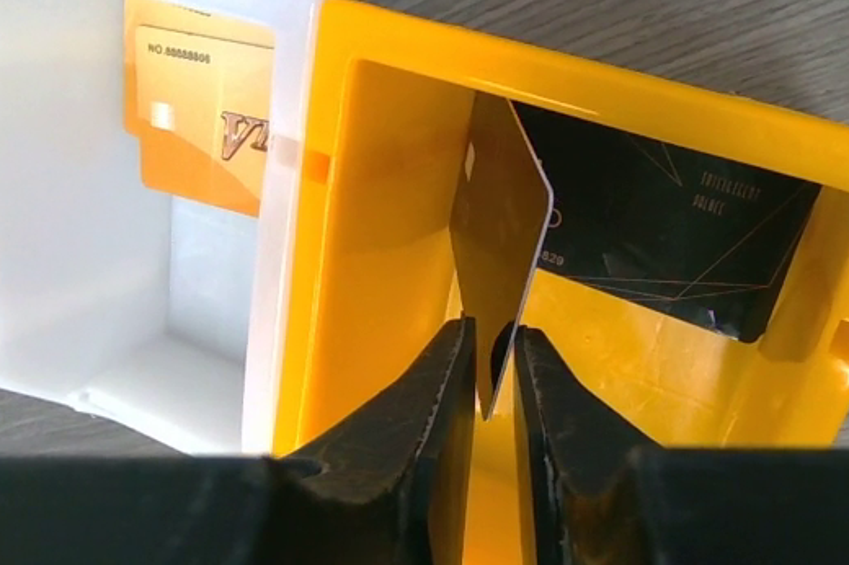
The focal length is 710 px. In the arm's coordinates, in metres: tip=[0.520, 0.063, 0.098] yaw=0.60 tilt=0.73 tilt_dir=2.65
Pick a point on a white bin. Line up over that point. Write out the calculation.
White bin: at (2, 193)
Spot straight below the gripper: (568, 275)
Error right in the image: about -0.162 m
Error up in the image: about 0.020 m
Image right, in the arm's axes = (cos(yaw), sin(yaw)) = (cos(0.60), sin(0.60)) = (0.825, 0.565)
Image up, in the arm's axes = (-sin(yaw), cos(yaw)) = (-0.565, 0.825)
Move = error right * image right + error up * image up = -0.162 * (0.825, 0.565) + 0.020 * (-0.565, 0.825) = (-0.145, -0.075) m
New position = tip + move = (0.520, 0.063) + (-0.145, -0.075) = (0.375, -0.012) m
Distance to move = sqrt((-0.145)^2 + (-0.075)^2) = 0.163 m
Lined up to begin with (within 0.02 m)? 0.163 >= 0.02, so no
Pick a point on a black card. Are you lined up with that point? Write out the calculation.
Black card: at (671, 217)
Spot straight below the gripper: (568, 275)
Error right in the image: about 0.029 m
Error up in the image: about 0.019 m
Image right, in the arm's axes = (cos(yaw), sin(yaw)) = (cos(0.60), sin(0.60)) = (0.825, 0.565)
Image up, in the arm's axes = (-sin(yaw), cos(yaw)) = (-0.565, 0.825)
Move = error right * image right + error up * image up = 0.029 * (0.825, 0.565) + 0.019 * (-0.565, 0.825) = (0.013, 0.032) m
New position = tip + move = (0.520, 0.063) + (0.013, 0.032) = (0.533, 0.095) m
Distance to move = sqrt(0.013^2 + 0.032^2) = 0.035 m
Lined up (within 0.02 m)? 0.035 >= 0.02, so no
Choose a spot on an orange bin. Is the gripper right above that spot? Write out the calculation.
Orange bin: at (377, 240)
Spot straight below the gripper: (568, 275)
Error right in the image: about -0.039 m
Error up in the image: about 0.014 m
Image right, in the arm's axes = (cos(yaw), sin(yaw)) = (cos(0.60), sin(0.60)) = (0.825, 0.565)
Image up, in the arm's axes = (-sin(yaw), cos(yaw)) = (-0.565, 0.825)
Move = error right * image right + error up * image up = -0.039 * (0.825, 0.565) + 0.014 * (-0.565, 0.825) = (-0.040, -0.010) m
New position = tip + move = (0.520, 0.063) + (-0.040, -0.010) = (0.480, 0.053) m
Distance to move = sqrt((-0.040)^2 + (-0.010)^2) = 0.041 m
Lined up (within 0.02 m)? 0.041 >= 0.02, so no
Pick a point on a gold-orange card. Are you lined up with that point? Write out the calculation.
Gold-orange card: at (198, 95)
Spot straight below the gripper: (568, 275)
Error right in the image: about -0.121 m
Error up in the image: about 0.049 m
Image right, in the arm's axes = (cos(yaw), sin(yaw)) = (cos(0.60), sin(0.60)) = (0.825, 0.565)
Image up, in the arm's axes = (-sin(yaw), cos(yaw)) = (-0.565, 0.825)
Move = error right * image right + error up * image up = -0.121 * (0.825, 0.565) + 0.049 * (-0.565, 0.825) = (-0.128, -0.028) m
New position = tip + move = (0.520, 0.063) + (-0.128, -0.028) = (0.392, 0.035) m
Distance to move = sqrt((-0.128)^2 + (-0.028)^2) = 0.131 m
Lined up (within 0.02 m)? 0.131 >= 0.02, so no
